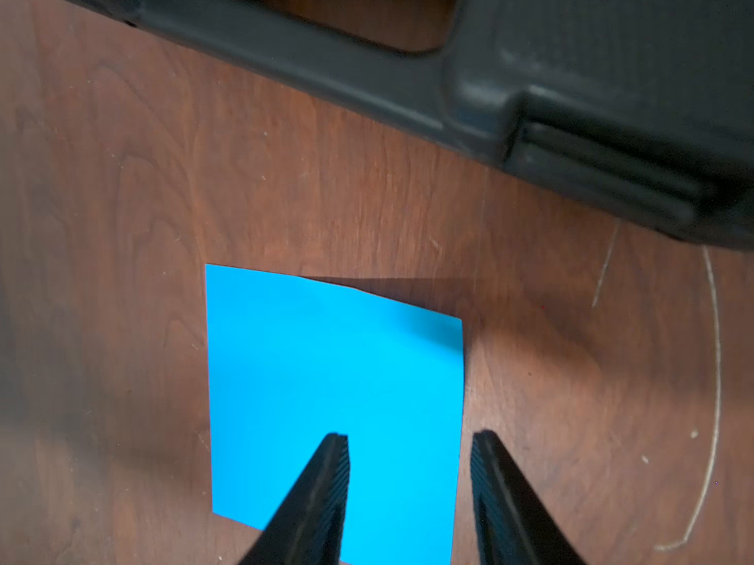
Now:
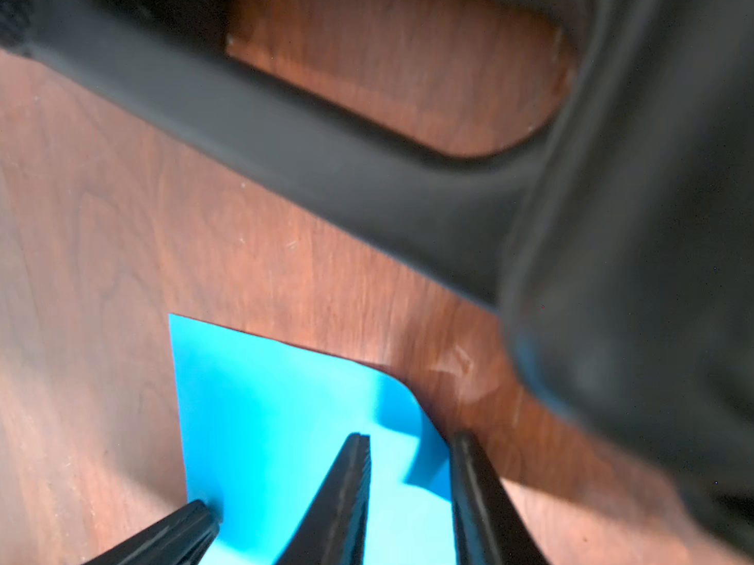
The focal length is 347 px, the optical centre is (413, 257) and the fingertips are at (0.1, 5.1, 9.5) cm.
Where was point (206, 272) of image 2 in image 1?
[232, 208]
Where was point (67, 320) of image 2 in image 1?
[100, 271]
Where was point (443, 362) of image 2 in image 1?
[420, 253]
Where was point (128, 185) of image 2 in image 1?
[167, 145]
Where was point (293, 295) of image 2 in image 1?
[305, 216]
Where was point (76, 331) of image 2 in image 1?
[109, 279]
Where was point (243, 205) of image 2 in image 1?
[265, 149]
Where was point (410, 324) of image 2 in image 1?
[395, 224]
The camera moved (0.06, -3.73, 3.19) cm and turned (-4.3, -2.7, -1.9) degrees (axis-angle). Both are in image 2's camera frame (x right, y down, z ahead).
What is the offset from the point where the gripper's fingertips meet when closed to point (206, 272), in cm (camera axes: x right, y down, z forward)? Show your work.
Match in image 1: (232, 208)
Lens distortion: small
Corrected for the turn = (232, 208) rotated by (4.3, 2.7, 1.9) degrees = (252, 177)
Disparity in y = 177 - 272 = -95 px
Pixels from centre = 177 - 257 = -80 px
Depth = (focal length * move down - pixels from centre * move ahead) / disparity = (347 * (-3.73) - (-80) * 3.19) / (-95) = (-1294.31 - (-255.2)) / (-95) = -1039.11 / (-95) = 10.9 cm
Right of the camera = (x - centre x) * depth / focal length = (206 - 413) * 10.9 / 347 = -6.5 cm
Down from the camera = (y - centre y) * depth / focal length = (272 - 257) * 10.9 / 347 = 0.5 cm
From the fingertips = (right, down, depth) - fingertips = (-6.5, 0.5, 10.9) - (0.1, 5.1, 9.5) = (-6.6, -4.6, 1.4) cm
Is that point where the fingertips would close? no
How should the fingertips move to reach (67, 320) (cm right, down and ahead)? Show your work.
Match in image 1: (100, 271)
Lens distortion: small
Corrected for the turn = (100, 271) rotated by (4.3, 2.7, 1.9) degrees = (128, 235)
Disparity in y = 235 - 320 = -85 px
Pixels from centre = 235 - 257 = -22 px
Depth = (focal length * move down - pixels from centre * move ahead) / disparity = (347 * (-3.73) - (-22) * 3.19) / (-85) = (-1294.31 - (-70.18)) / (-85) = -1224.13 / (-85) = 14.4 cm
Right of the camera = (x - centre x) * depth / focal length = (67 - 413) * 14.4 / 347 = -14.4 cm
Down from the camera = (y - centre y) * depth / focal length = (320 - 257) * 14.4 / 347 = 2.6 cm
From the fingertips = (right, down, depth) - fingertips = (-14.4, 2.6, 14.4) - (0.1, 5.1, 9.5) = (-14.5, -2.5, 4.9) cm
Is that point where the fingertips would close? no
